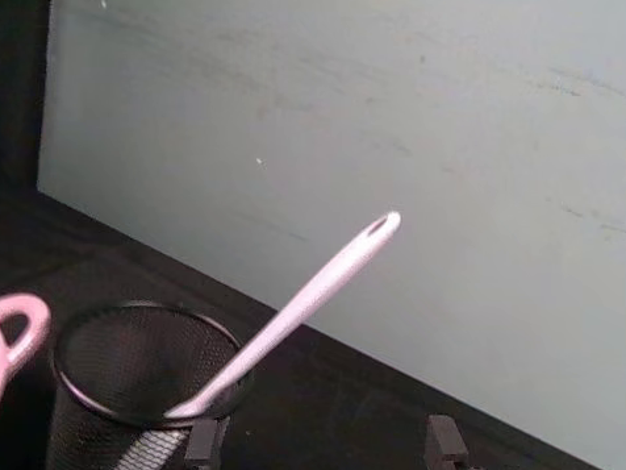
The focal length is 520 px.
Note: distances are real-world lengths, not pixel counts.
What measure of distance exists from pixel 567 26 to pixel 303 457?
566 mm

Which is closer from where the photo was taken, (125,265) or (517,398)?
(125,265)

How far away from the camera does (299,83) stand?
74.0 centimetres

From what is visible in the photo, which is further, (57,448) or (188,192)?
(188,192)

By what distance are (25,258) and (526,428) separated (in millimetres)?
702

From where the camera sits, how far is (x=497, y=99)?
0.662 metres

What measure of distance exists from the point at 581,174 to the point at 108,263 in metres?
0.561

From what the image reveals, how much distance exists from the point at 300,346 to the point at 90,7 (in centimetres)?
69.3

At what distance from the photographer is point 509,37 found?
2.100 feet

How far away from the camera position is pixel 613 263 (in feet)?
2.191

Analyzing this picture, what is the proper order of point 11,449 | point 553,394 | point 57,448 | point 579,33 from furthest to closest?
point 553,394
point 579,33
point 11,449
point 57,448

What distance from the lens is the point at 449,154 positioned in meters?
0.698

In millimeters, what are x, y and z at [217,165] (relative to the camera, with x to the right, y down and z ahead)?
(-151, -110, 816)

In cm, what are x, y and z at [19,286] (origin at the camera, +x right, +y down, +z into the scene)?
(-23.7, 4.1, 40.3)

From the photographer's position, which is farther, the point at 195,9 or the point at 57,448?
the point at 195,9

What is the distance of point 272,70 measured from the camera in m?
0.747

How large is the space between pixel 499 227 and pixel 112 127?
633mm

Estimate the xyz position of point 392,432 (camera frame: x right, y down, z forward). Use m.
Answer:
(0.058, 0.146, 0.382)

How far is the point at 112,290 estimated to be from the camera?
43.5 cm

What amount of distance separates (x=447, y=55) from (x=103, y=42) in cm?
54.2

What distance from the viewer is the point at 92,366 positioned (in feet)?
0.819

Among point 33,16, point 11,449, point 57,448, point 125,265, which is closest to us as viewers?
point 57,448

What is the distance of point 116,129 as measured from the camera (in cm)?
86.2
